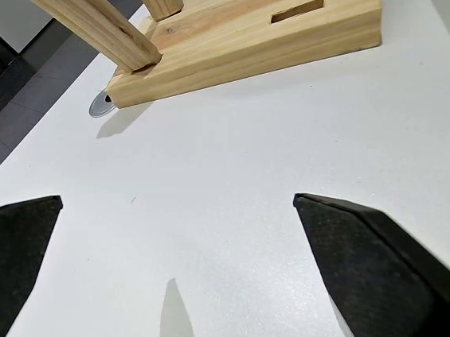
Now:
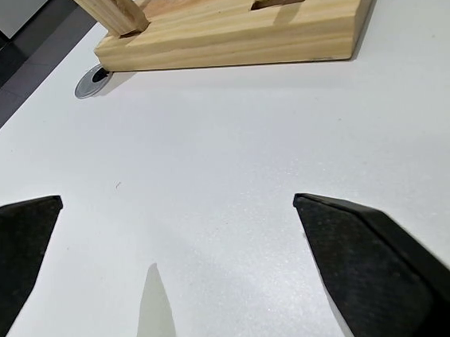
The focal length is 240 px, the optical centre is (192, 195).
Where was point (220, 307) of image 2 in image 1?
[231, 313]
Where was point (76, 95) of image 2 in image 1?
[91, 114]
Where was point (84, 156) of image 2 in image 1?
[100, 172]
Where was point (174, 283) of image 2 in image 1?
[189, 291]
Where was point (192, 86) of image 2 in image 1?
[200, 107]
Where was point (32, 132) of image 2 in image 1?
[49, 148]
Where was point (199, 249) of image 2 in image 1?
[211, 260]
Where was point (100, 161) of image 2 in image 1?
[116, 177]
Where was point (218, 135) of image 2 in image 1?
[226, 154]
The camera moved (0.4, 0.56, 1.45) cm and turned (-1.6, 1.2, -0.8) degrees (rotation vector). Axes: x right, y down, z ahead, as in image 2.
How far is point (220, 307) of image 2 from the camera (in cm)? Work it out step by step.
In image 1: (231, 313)
Lens distortion: small
With the camera's turn undone = (231, 313) rotated by (1.6, -1.2, 0.8) degrees = (224, 305)
Shift in x = 224 - 220 = 4 px, too small to triangulate
Depth by eye: about 11.3 cm
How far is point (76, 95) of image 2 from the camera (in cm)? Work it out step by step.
In image 1: (91, 114)
Lens distortion: small
With the camera's turn undone = (91, 114) rotated by (1.6, -1.2, 0.8) degrees = (85, 104)
Shift in x = 85 - 76 = 9 px, too small to triangulate
Depth by eye: about 31.3 cm
